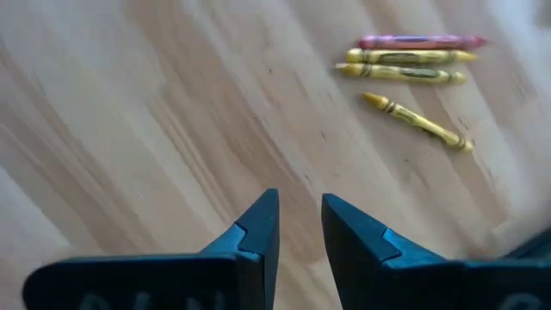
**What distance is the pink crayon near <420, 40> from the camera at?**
197 mm

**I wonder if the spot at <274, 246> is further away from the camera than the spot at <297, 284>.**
no

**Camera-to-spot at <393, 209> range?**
215 mm

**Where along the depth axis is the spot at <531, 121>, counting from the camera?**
212 mm

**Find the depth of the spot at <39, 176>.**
193 mm

